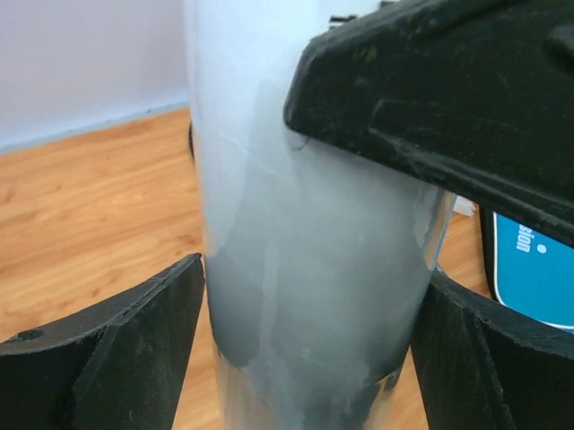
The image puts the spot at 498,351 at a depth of 7.6 cm.
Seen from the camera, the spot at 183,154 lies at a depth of 55.6 cm.
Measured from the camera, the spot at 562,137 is 5.4 cm away.
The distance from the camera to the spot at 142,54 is 55.6 cm.
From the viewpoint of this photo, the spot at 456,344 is 9.7 cm away.
